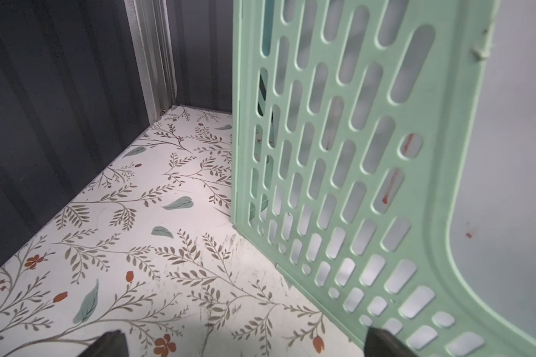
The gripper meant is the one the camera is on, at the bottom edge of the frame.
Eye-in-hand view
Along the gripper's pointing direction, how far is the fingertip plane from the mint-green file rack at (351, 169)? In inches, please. 2.3
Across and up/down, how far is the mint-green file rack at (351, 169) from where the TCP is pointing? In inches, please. 2.2 to the right; 1.7 up
